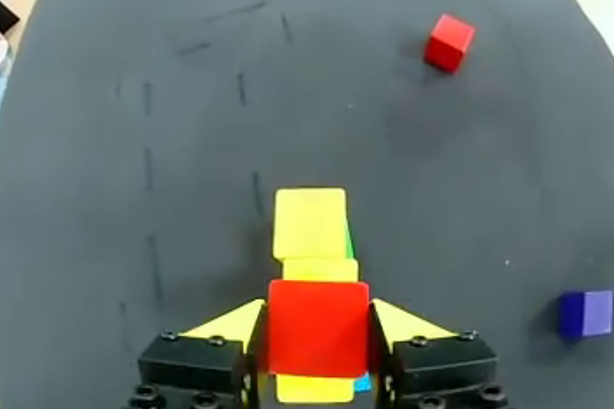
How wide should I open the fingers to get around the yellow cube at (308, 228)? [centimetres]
approximately 2.9 cm
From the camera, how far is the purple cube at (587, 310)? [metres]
approximately 0.179 m
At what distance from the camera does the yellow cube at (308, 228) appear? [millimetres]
approximately 152 mm
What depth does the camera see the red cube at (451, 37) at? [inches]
approximately 10.2 in
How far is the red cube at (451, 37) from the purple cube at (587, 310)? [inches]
approximately 8.8 in
